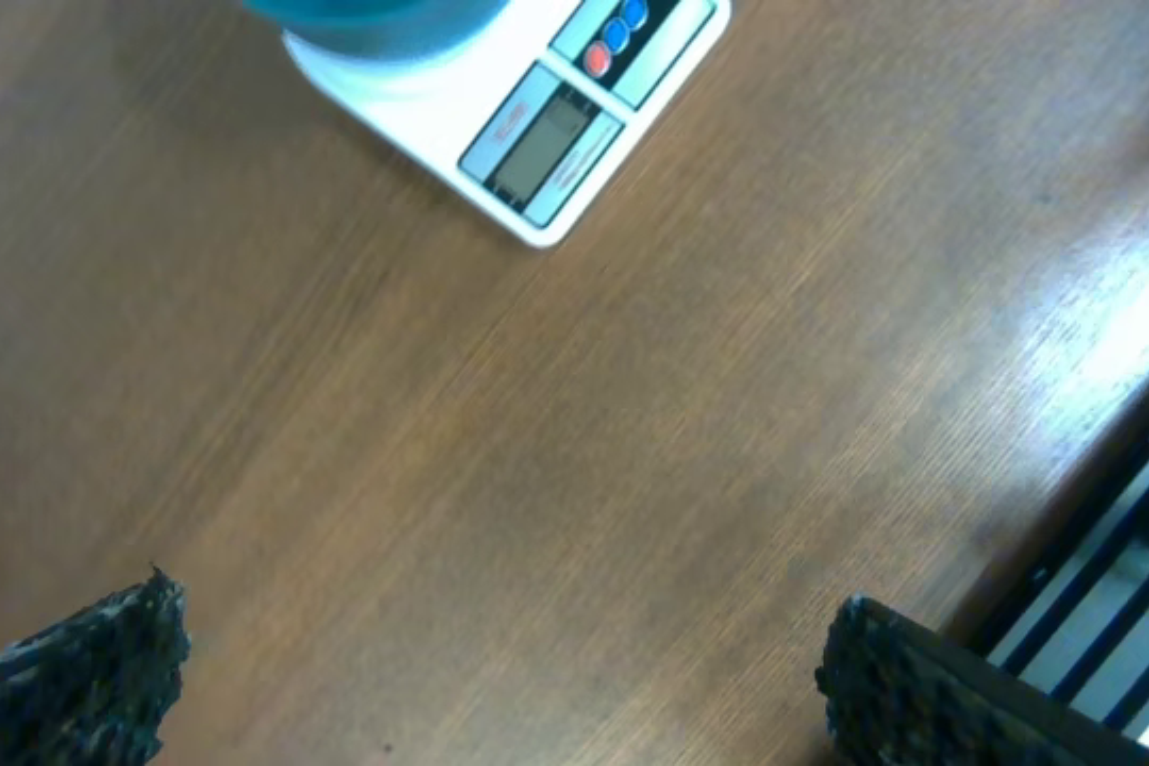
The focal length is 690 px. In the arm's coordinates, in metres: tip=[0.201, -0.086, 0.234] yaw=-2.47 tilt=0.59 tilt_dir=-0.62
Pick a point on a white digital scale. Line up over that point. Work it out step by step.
White digital scale: at (522, 109)
Spot straight below the gripper: (606, 510)
Error right in the picture ≈ -0.038 m
Error up in the picture ≈ 0.195 m
Picture right, in the arm's axes = (cos(yaw), sin(yaw)) = (cos(-2.47), sin(-2.47)) = (-0.783, -0.622)
Picture up, in the arm's axes = (-sin(yaw), cos(yaw)) = (0.622, -0.783)
Move = error right × picture right + error up × picture up = -0.038 × (-0.783, -0.622) + 0.195 × (0.622, -0.783) = (0.151, -0.129) m
New position = tip + move = (0.201, -0.086) + (0.151, -0.129) = (0.352, -0.215) m
Distance to move = √(0.151² + (-0.129)²) = 0.199 m
Lined up already (within 0.02 m)? 0.199 ≥ 0.02, so no
